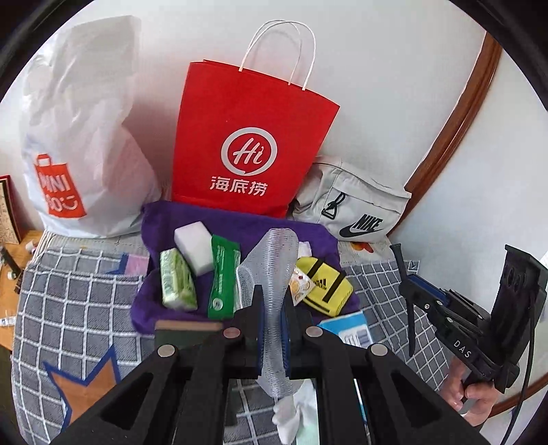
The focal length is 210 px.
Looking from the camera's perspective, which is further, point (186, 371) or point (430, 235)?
point (430, 235)

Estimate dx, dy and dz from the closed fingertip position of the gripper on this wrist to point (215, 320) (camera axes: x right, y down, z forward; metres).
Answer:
(-0.062, 0.059, 0.090)

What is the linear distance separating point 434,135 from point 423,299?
2.090 ft

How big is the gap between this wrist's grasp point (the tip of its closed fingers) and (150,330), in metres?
0.18

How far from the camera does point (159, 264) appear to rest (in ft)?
0.86

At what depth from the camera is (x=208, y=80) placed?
20.2 cm

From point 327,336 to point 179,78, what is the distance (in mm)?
407

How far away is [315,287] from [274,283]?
0.762ft

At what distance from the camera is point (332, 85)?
13.20 inches

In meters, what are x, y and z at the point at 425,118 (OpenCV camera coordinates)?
(0.461, -0.355, 0.420)

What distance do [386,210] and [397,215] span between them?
70mm

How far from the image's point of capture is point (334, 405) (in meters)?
0.04

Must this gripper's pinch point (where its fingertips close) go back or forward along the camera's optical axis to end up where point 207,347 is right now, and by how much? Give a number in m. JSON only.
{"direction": "back", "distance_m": 0.063}

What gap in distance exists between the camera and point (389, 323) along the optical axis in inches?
14.74

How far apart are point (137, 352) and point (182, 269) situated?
131 millimetres

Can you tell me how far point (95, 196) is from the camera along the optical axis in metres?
0.19

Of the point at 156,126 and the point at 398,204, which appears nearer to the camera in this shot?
the point at 156,126

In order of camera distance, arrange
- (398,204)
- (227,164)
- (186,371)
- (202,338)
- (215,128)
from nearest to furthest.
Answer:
(186,371), (202,338), (215,128), (227,164), (398,204)

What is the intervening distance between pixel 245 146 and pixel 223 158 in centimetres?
3.7

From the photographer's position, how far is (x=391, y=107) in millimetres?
389

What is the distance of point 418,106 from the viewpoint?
1.273ft

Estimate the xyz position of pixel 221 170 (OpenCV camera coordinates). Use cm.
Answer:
(-7.7, -10.6, 31.4)

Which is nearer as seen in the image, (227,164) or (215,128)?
(215,128)

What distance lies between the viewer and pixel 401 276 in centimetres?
18.9

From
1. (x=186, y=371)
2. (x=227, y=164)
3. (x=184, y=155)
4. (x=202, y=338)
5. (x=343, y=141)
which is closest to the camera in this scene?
(x=186, y=371)

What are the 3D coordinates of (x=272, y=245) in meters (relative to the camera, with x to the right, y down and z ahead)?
(0.001, 0.005, 0.132)

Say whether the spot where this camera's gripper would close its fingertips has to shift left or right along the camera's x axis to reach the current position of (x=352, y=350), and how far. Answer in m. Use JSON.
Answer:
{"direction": "right", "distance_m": 0.032}
